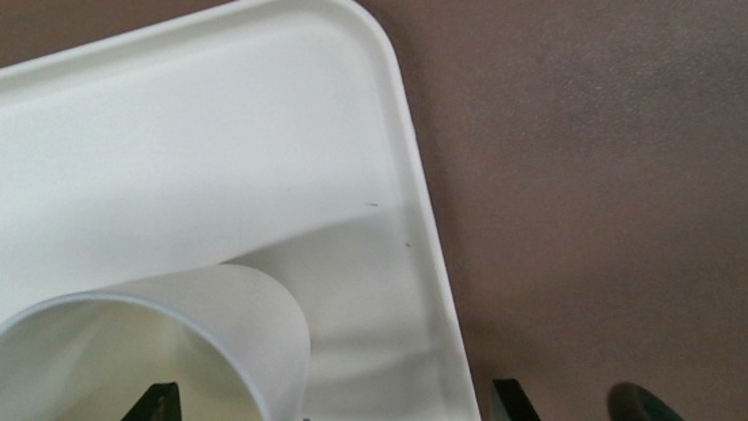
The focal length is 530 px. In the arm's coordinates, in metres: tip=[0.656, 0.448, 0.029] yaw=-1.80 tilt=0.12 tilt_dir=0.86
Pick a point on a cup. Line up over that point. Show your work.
Cup: pixel (109, 398)
Spot straight below the gripper: (335, 389)
Offset right in the picture ≈ -0.070 m
Offset up in the picture ≈ -0.002 m
Picture right, in the arm's axes = (cos(yaw), sin(yaw)) = (cos(-1.80), sin(-1.80)) = (-0.227, -0.974)
Picture up, in the arm's axes = (-sin(yaw), cos(yaw)) = (0.974, -0.227)
Move = offset right · picture right + offset up · picture up = -0.070 · (-0.227, -0.974) + (-0.002) · (0.974, -0.227) = (0.014, 0.069) m
Target = tip + move = (0.656, 0.448) + (0.014, 0.069) = (0.670, 0.517) m
Distance to move = √(0.014² + 0.069²) = 0.070 m
Lined up before the move (within 0.02 m)? 0.070 ≥ 0.02, so no
